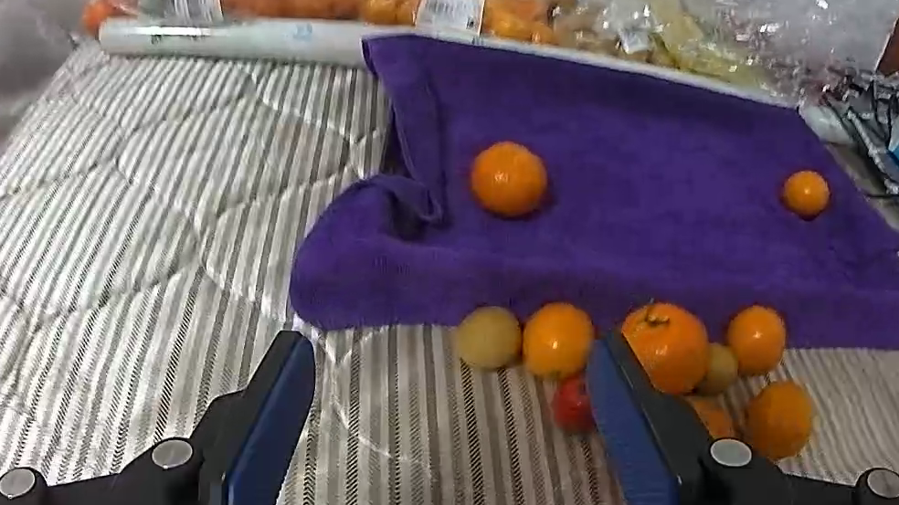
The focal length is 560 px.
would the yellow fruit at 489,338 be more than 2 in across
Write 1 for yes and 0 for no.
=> 0
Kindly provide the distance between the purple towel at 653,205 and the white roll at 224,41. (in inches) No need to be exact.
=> 13
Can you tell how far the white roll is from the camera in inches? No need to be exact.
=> 15
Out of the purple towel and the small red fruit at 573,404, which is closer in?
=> small red fruit
